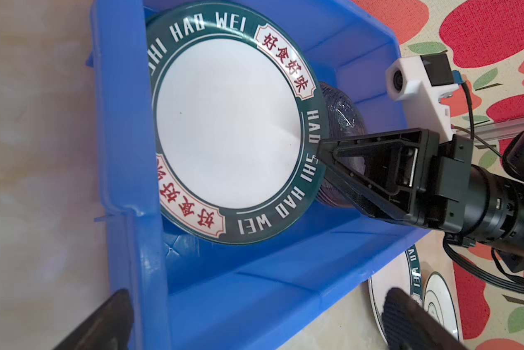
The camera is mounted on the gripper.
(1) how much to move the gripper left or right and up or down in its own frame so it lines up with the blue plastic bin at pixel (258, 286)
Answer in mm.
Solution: right: 1 and down: 94
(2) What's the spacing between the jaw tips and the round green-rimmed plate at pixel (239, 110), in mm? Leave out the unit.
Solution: 161
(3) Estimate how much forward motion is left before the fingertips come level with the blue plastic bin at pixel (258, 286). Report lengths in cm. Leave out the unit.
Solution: 7.8
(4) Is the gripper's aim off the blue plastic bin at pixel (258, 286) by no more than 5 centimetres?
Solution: No.
